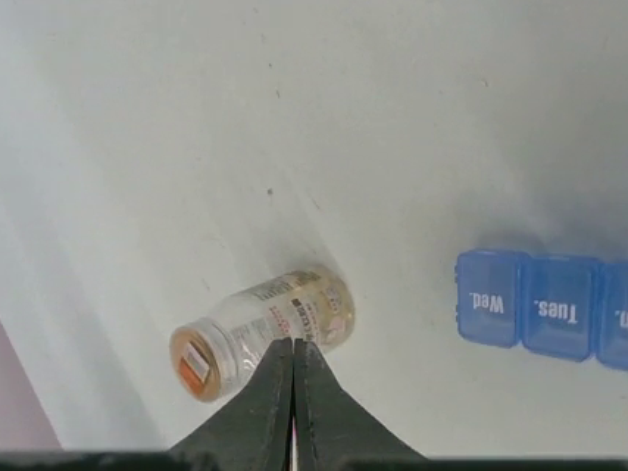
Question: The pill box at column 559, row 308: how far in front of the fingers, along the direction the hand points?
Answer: ~0.05 metres

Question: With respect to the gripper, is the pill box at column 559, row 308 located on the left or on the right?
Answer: right

